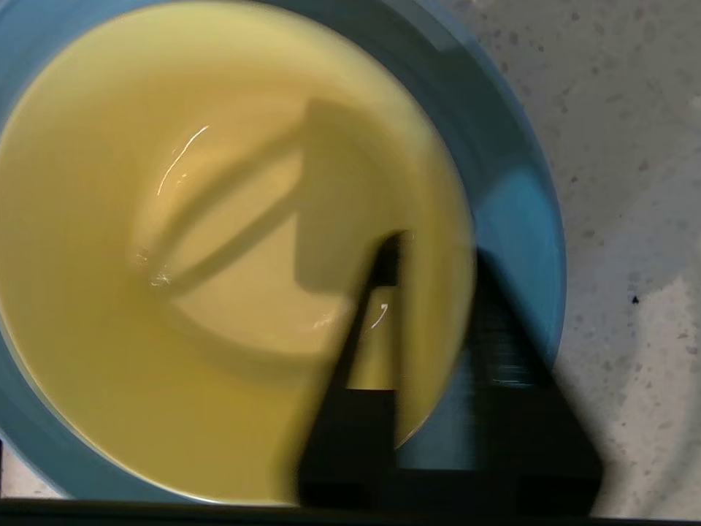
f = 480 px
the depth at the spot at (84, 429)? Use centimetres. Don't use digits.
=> fifteen centimetres
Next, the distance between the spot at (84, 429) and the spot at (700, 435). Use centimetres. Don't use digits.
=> twenty centimetres
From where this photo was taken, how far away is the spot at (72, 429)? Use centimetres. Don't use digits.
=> fifteen centimetres
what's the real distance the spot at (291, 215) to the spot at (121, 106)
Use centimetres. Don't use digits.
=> six centimetres
